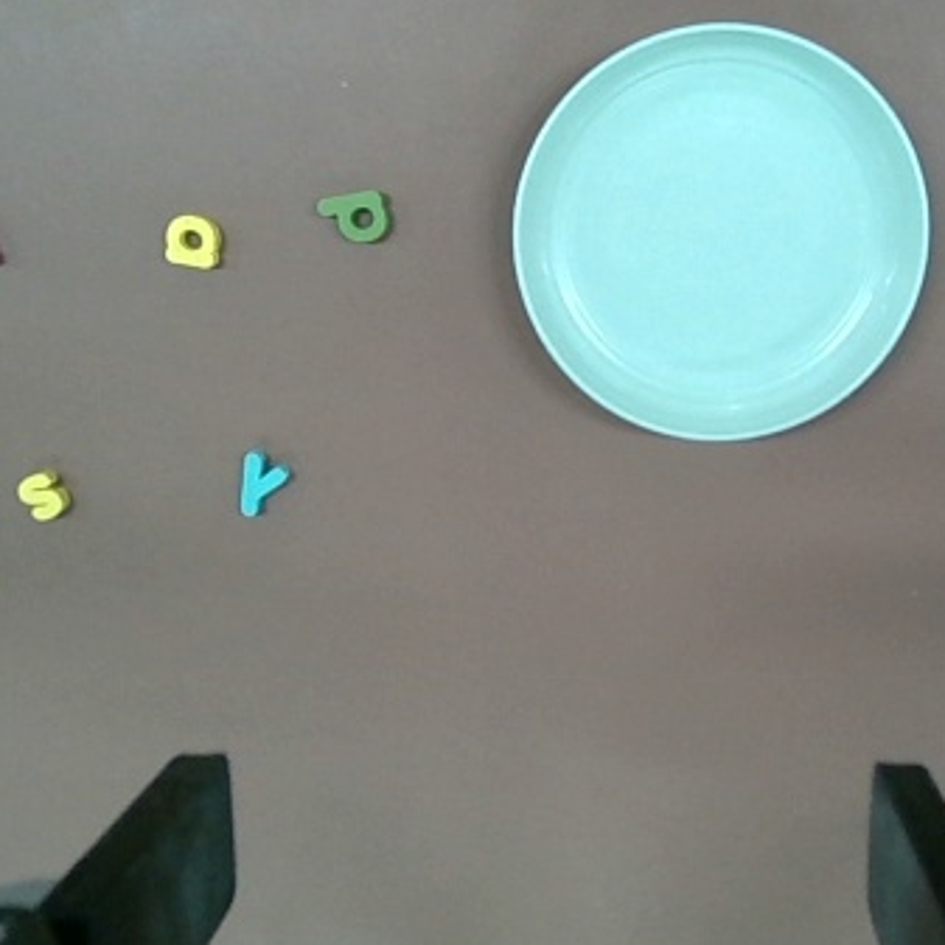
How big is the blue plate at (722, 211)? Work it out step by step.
Physical size ≈ 19.8 cm
Edge pixels: (720, 26), (720, 438)
Size in the image = 438 − 26 = 412 px
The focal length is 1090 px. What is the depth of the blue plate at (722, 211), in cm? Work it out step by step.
Depth = focal length × physical size ÷ size in the image = 1090 × 19.8 ÷ 412 = 52.4 cm
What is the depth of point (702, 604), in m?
0.586
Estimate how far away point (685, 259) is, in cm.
54.2
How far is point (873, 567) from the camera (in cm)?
58.1
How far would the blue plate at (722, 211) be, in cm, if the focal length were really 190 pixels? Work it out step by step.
Depth = focal length × physical size ÷ size in the image = 190 × 19.8 ÷ 412 = 9.1 cm
